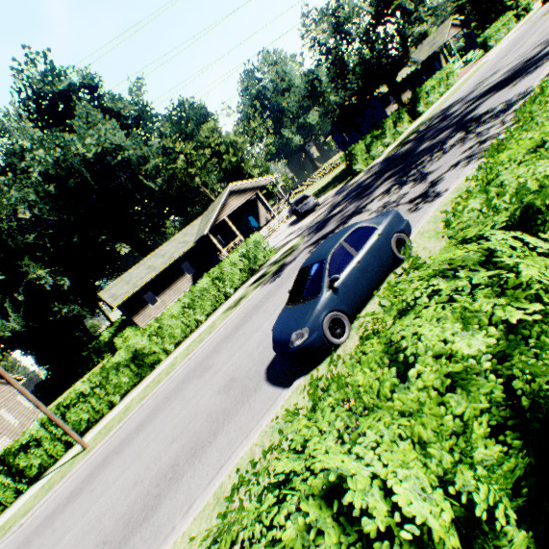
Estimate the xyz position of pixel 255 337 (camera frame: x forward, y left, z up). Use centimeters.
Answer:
(1083, 70, -226)

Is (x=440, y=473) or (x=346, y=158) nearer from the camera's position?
(x=440, y=473)

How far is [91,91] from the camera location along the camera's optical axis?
47404 mm

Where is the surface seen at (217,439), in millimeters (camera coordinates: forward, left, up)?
(7003, 1323, -3833)

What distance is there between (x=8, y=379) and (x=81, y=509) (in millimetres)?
6438

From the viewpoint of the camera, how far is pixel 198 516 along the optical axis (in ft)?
17.0

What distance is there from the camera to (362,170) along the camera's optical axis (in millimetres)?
27692

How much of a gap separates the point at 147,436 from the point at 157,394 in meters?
3.20

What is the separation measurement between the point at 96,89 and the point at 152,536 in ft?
194

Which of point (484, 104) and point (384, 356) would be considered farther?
point (484, 104)

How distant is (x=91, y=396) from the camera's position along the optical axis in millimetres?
15266

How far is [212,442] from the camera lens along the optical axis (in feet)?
23.1

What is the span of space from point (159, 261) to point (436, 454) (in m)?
34.3

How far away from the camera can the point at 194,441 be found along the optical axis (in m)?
7.59

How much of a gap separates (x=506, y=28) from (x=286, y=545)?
62647 millimetres

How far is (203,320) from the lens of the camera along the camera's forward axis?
1827 centimetres

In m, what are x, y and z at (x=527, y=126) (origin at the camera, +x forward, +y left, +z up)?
(5.41, -4.28, 2.50)

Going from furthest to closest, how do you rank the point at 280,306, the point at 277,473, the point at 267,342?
the point at 280,306 > the point at 267,342 > the point at 277,473

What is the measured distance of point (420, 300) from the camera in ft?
9.80

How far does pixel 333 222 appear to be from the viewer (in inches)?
708

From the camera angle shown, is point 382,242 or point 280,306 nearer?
point 382,242

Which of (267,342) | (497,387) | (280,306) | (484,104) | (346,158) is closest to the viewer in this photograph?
(497,387)

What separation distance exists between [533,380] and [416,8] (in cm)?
3894
